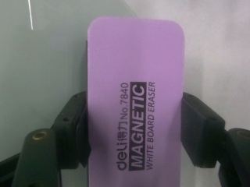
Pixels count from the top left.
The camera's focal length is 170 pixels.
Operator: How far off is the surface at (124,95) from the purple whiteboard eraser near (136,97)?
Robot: 0.5 cm
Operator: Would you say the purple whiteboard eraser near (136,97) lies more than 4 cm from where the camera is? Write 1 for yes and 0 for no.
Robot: 1
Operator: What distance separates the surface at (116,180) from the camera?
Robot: 7.7 cm
